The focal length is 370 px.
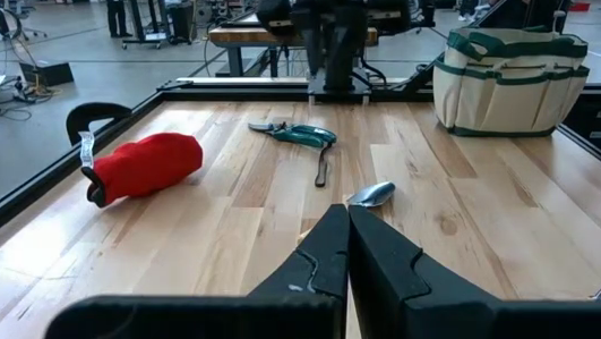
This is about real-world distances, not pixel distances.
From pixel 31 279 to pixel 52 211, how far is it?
4.57 inches

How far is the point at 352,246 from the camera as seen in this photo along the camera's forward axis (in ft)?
0.282

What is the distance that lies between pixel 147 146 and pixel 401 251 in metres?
0.412

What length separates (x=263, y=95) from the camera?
0.769m

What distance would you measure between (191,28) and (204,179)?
430.0 cm

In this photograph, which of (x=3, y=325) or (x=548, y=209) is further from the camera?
(x=548, y=209)

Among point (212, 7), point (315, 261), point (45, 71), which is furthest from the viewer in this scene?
point (212, 7)

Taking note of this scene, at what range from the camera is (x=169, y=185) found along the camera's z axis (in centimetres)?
46.5

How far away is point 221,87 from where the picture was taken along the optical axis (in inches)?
31.97

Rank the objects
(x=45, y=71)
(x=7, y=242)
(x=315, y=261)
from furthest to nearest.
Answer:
(x=45, y=71) > (x=7, y=242) > (x=315, y=261)

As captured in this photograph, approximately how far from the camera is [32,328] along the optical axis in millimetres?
286

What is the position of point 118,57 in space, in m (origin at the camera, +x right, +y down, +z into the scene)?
(-2.006, -1.236, 4.091)

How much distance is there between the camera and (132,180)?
420mm

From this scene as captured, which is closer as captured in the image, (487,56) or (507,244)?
(507,244)

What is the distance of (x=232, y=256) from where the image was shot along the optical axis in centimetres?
35.1

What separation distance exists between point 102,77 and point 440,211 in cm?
374.7

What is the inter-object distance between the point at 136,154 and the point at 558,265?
44.4 centimetres

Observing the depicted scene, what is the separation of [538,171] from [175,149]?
470mm

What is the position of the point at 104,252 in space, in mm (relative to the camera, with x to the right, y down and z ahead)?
(-190, 80, 362)

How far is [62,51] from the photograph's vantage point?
4.263 meters

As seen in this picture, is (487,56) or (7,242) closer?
(7,242)

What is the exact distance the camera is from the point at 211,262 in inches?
13.55

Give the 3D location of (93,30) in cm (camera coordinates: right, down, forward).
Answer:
(-282.0, -189.9, 505.8)
